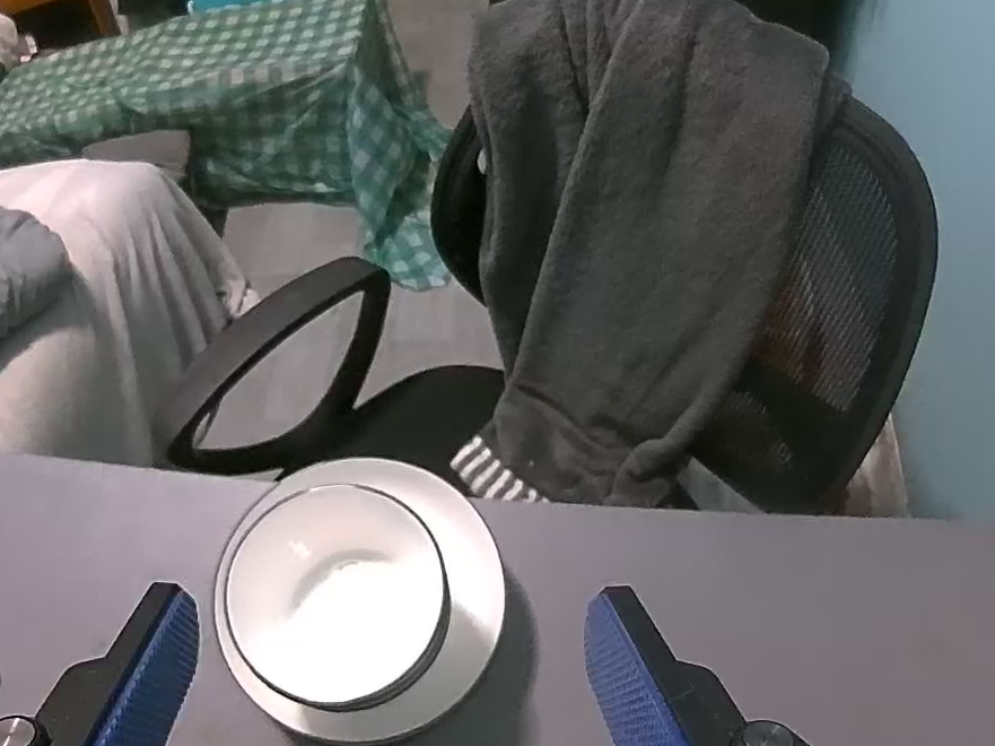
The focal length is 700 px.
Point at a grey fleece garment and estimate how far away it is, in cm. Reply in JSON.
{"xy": [649, 122], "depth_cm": 42.3}
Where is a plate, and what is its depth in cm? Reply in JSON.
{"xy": [468, 551], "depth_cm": 38.4}
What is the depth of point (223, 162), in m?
1.479
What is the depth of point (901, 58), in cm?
57.3
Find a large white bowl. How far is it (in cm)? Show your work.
Position in the image: (337, 581)
Endpoints: (238, 648), (438, 548)
Apparent size = √((438 − 238)² + (648 − 548)²) = 224 px
Physical size ≈ 10.5 cm
Distance = focal length × physical size ÷ apparent size = 700 × 10.5 ÷ 224 = 32.8 cm
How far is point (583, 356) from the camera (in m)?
0.597
